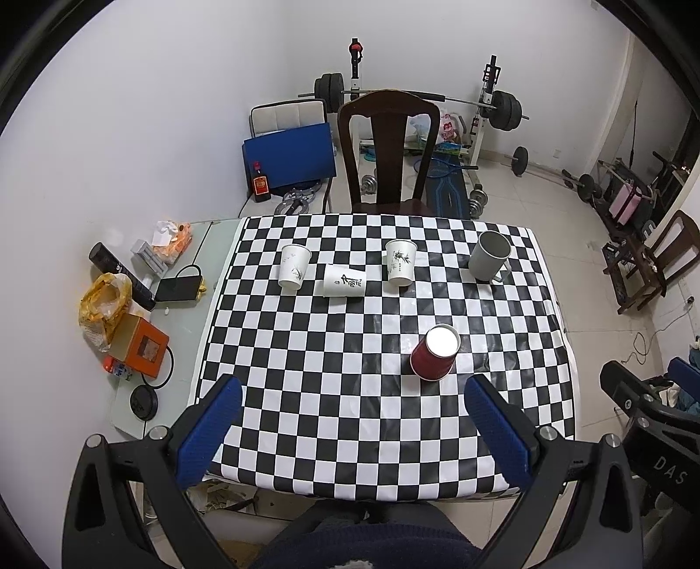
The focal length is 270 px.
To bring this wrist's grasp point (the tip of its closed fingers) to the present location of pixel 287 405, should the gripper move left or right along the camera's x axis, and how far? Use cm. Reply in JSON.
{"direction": "left", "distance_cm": 12.1}

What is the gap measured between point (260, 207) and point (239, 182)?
6.75 inches

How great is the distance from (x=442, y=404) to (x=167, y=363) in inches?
24.11

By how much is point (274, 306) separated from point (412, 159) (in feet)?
6.297

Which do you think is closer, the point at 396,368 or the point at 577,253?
the point at 396,368

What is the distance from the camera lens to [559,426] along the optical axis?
15.52 inches

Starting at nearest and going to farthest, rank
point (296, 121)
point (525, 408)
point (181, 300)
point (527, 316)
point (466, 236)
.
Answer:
point (525, 408) → point (527, 316) → point (181, 300) → point (466, 236) → point (296, 121)

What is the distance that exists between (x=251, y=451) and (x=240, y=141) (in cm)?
125.0

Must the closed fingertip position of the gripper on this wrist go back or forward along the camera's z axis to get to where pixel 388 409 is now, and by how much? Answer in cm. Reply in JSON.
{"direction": "forward", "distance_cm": 32.7}

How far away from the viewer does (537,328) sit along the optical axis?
20.16 inches

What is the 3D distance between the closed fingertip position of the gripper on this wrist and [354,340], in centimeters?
40.2

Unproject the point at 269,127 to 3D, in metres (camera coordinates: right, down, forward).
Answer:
(-0.414, -0.846, 1.108)

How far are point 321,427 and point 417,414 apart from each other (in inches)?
6.90

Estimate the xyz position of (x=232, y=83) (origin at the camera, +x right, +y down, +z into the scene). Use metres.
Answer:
(-0.531, -0.947, 0.829)

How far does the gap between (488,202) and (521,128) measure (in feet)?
3.081

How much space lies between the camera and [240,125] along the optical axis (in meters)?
1.005

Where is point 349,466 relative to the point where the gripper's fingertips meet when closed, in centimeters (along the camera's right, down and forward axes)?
(-0.4, 26.5, 27.5)

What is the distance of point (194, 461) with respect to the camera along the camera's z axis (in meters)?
0.065

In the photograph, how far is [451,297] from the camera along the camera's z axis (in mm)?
565

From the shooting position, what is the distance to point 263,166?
1.137m

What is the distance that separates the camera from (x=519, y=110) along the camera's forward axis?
124.3 centimetres

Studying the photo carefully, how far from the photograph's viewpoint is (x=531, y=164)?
1965mm

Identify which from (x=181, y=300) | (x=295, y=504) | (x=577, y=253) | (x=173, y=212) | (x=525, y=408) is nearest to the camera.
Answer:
(x=525, y=408)

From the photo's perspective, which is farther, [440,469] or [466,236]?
[466,236]

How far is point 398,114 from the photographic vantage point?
0.860m

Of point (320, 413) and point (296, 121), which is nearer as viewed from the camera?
point (320, 413)

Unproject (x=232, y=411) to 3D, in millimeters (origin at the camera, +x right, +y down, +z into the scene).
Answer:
(-50, 48, 97)
